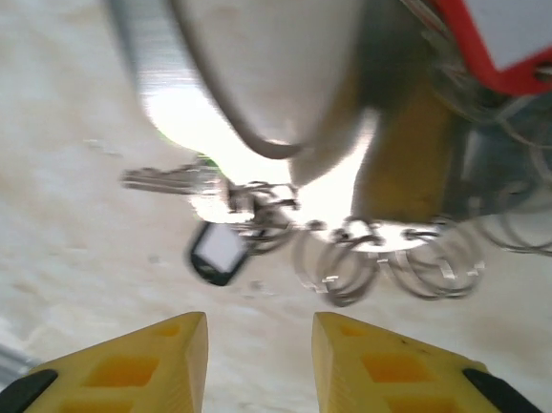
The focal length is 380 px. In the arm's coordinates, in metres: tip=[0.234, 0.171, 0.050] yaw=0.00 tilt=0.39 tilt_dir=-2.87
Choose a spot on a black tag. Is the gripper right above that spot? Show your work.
Black tag: pixel (218, 255)
Spot straight below the gripper: (305, 231)
Offset right in the picture ≈ -0.034 m
Offset up in the picture ≈ -0.020 m
Picture right, in the arm's axes = (cos(yaw), sin(yaw)) = (cos(0.00), sin(0.00)) = (1.000, 0.000)
Picture up, in the arm's axes = (-sin(yaw), cos(yaw)) = (0.000, 1.000)
Move = offset right * picture right + offset up * picture up = -0.034 * (1.000, 0.000) + (-0.020) * (0.000, 1.000) = (-0.034, -0.020) m
Goal = tip + move = (0.234, 0.171) + (-0.034, -0.020) = (0.200, 0.151) m
Length of the move = sqrt((-0.034)^2 + (-0.020)^2) = 0.039 m
Lined up (within 0.02 m)? 0.039 >= 0.02, so no
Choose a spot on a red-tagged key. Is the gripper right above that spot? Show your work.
Red-tagged key: pixel (500, 2)
Spot straight below the gripper: (305, 231)
Offset right in the picture ≈ 0.036 m
Offset up in the picture ≈ 0.072 m
Picture right, in the arm's axes = (cos(yaw), sin(yaw)) = (cos(0.00), sin(0.00)) = (1.000, 0.000)
Picture up, in the arm's axes = (-sin(yaw), cos(yaw)) = (0.000, 1.000)
Move = offset right * picture right + offset up * picture up = 0.036 * (1.000, 0.000) + 0.072 * (0.000, 1.000) = (0.036, 0.072) m
Goal = tip + move = (0.234, 0.171) + (0.036, 0.072) = (0.270, 0.243) m
Length of the move = sqrt(0.036^2 + 0.072^2) = 0.080 m
Lined up (within 0.02 m)? 0.080 >= 0.02, so no
